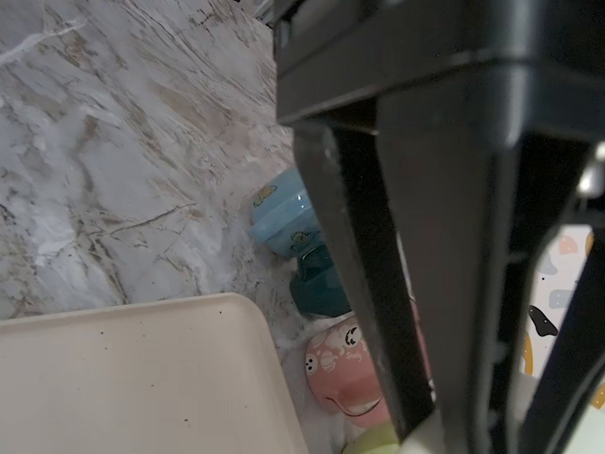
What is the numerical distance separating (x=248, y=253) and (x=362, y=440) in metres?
0.215

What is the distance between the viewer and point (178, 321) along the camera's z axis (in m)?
0.341

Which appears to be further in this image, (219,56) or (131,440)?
(219,56)

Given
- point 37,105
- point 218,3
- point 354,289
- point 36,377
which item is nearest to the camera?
point 354,289

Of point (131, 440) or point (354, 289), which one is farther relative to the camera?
point (131, 440)

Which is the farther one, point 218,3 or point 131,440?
point 218,3

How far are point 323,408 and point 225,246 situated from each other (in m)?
0.187

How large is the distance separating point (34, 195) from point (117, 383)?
0.437ft

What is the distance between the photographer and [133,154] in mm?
393

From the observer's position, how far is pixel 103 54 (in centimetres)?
42.4

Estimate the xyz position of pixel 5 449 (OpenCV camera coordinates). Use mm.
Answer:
(-151, 111, 239)

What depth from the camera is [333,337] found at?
1.309ft

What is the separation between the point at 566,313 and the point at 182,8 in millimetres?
581

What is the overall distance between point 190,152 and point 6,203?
0.169 metres

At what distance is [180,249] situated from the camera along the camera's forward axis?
379mm

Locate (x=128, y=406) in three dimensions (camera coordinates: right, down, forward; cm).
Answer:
(-11.2, 11.4, 28.7)

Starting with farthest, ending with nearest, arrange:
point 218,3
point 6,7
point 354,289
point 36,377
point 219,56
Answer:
point 218,3, point 219,56, point 6,7, point 36,377, point 354,289

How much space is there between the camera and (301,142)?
81 mm

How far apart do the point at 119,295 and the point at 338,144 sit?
0.293 meters

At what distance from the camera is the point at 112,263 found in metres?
0.333

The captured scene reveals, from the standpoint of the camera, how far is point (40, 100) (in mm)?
356

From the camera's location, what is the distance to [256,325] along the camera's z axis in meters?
0.389

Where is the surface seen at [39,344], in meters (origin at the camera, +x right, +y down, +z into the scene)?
(-0.152, 0.068, 0.273)
